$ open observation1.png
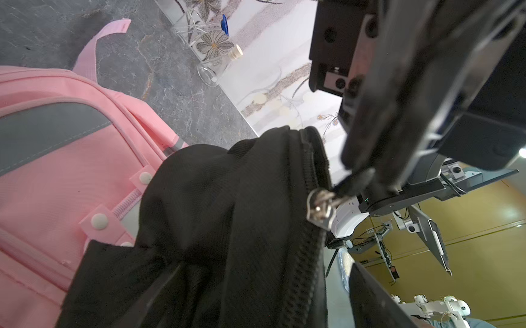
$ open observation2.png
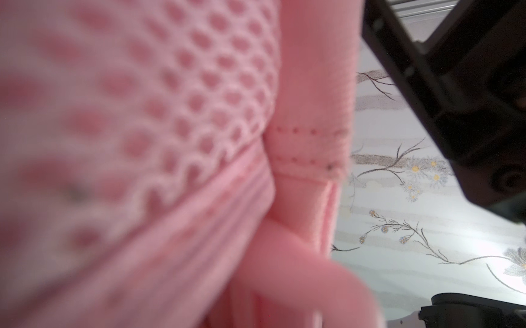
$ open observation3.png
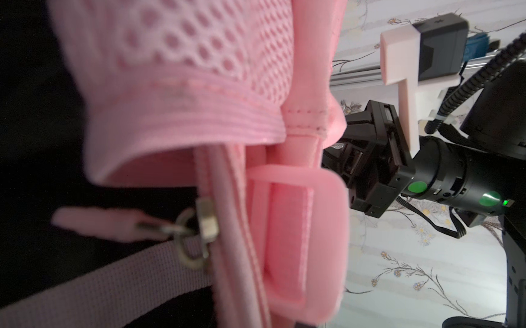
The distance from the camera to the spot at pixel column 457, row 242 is 23.4 inches.
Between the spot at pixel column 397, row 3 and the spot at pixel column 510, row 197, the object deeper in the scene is the spot at pixel column 397, row 3.
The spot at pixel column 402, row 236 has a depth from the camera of 26.2 inches.
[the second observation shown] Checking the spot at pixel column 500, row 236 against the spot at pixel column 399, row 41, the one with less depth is the spot at pixel column 399, row 41.
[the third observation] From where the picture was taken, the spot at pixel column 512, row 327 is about 8.7 inches away.
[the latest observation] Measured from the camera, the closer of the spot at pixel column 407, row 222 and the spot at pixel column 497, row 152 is the spot at pixel column 497, row 152.
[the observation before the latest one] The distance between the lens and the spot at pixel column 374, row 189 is 26.3 inches.
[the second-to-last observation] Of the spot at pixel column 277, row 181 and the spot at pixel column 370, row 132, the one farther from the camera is the spot at pixel column 370, row 132.
